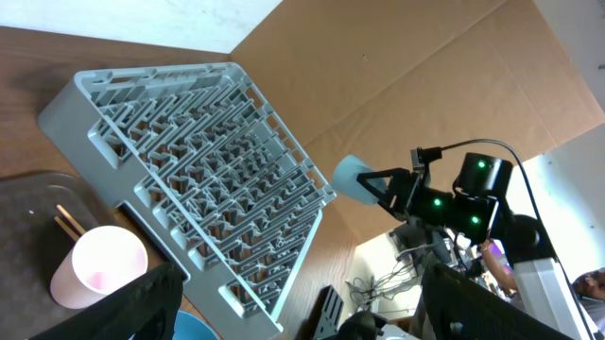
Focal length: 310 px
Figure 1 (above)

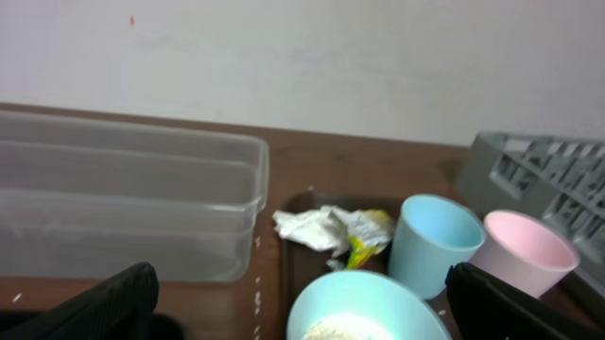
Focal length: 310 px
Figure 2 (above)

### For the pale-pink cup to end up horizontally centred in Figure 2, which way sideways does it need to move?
left

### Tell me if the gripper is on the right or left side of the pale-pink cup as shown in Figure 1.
right

